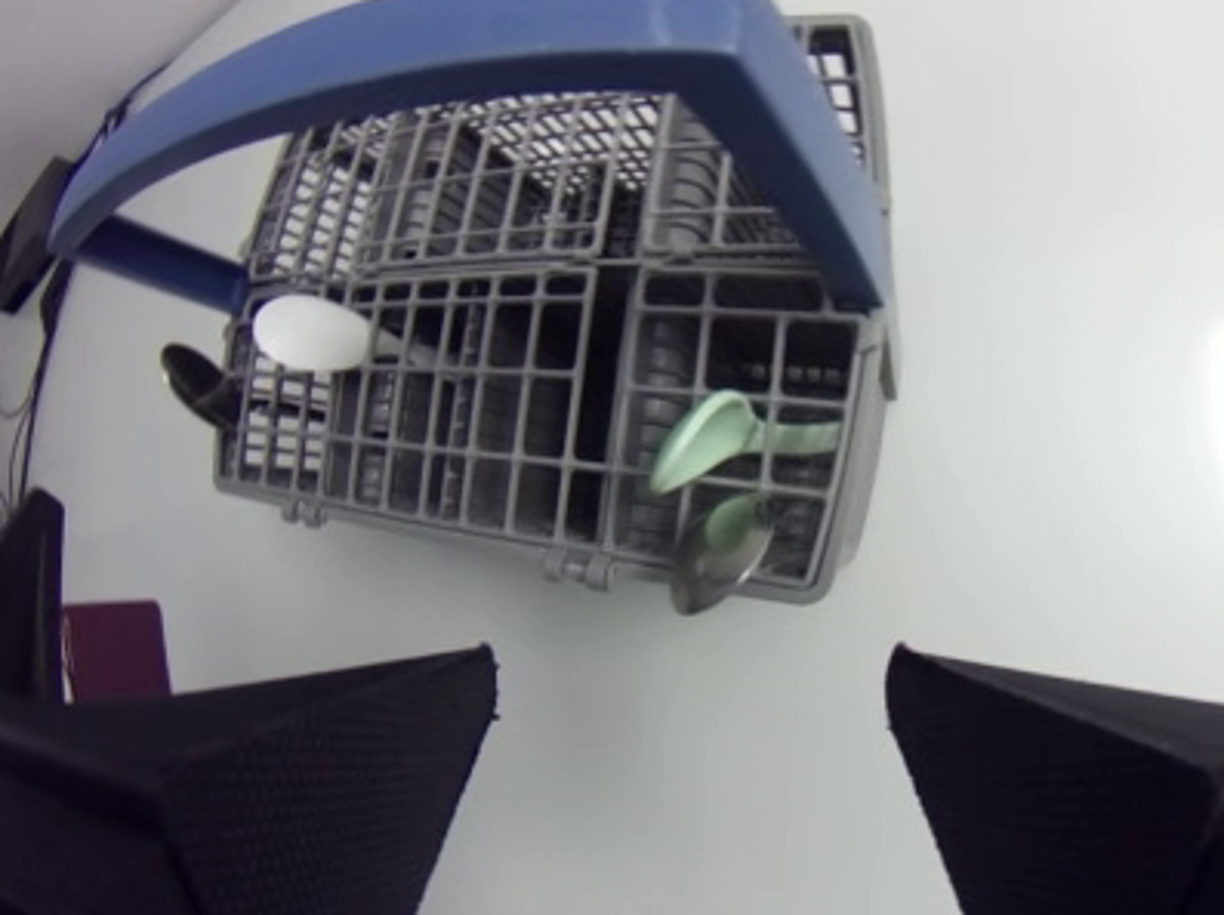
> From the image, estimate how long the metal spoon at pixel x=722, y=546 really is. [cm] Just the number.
2.8
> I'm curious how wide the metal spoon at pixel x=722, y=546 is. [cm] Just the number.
1.6
